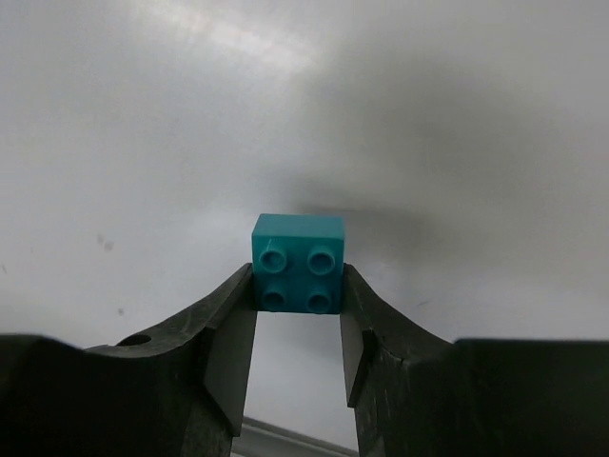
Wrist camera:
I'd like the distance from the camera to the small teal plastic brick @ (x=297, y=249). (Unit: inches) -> The camera is 5.1 inches from the small teal plastic brick @ (x=297, y=249).
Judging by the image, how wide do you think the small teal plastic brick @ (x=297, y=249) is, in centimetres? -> That'd be about 3.2 centimetres.
